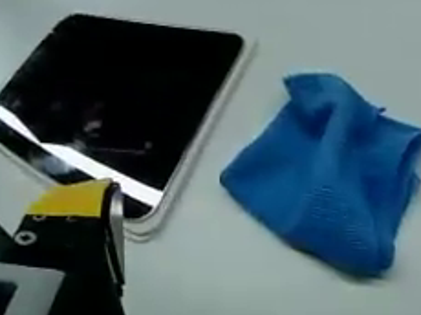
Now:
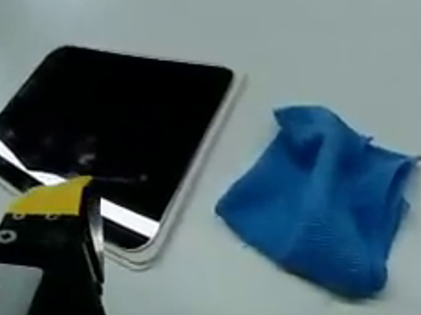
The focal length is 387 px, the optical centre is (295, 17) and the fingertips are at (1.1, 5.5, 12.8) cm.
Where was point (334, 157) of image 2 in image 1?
[344, 127]
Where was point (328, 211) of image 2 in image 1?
[337, 183]
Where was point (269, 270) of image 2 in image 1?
[273, 244]
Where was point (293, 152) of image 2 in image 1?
[303, 122]
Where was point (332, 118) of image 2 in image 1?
[343, 86]
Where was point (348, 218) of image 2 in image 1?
[357, 191]
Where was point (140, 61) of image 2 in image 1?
[150, 28]
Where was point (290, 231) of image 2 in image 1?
[296, 204]
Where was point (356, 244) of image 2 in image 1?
[364, 219]
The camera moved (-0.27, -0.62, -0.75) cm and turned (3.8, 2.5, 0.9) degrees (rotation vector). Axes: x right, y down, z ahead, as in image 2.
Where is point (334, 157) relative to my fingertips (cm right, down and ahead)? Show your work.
Match in image 1: (344, 127)
Lens distortion: small
With the camera's turn undone = (344, 127) rotated by (-3.8, -2.5, -0.9) degrees = (330, 154)
Parallax in x = 330 − 334 = -4 px, too small to triangulate
Depth ≈ 19.5 cm
Right of the camera ≈ 2.0 cm
Down from the camera ≈ 7.4 cm
From the fingertips = (right, down, depth) − fingertips = (2.0, 7.4, 19.5) − (1.1, 5.5, 12.8) = (0.9, 1.9, 6.7) cm
If I closed now, would that point be between the fingertips? no
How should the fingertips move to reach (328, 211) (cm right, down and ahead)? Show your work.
Match in image 1: (337, 183)
Lens distortion: too large to triangulate
Depth ≈ 17.0 cm
Right of the camera ≈ 1.6 cm
Down from the camera ≈ 9.4 cm
From the fingertips = (right, down, depth) − fingertips = (1.6, 9.4, 17.0) − (1.1, 5.5, 12.8) = (0.5, 3.9, 4.2) cm
If I closed now, would that point be between the fingertips? no
